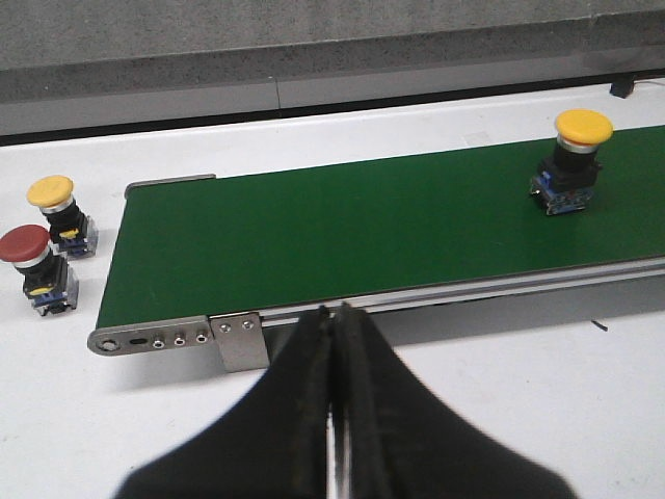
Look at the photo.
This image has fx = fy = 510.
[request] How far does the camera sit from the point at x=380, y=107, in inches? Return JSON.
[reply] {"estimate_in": 25.6}
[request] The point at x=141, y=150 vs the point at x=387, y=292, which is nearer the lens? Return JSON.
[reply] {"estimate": "point at x=387, y=292"}
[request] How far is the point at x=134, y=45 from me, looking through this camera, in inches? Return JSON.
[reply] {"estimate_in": 22.8}
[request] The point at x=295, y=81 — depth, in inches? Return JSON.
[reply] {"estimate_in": 24.0}
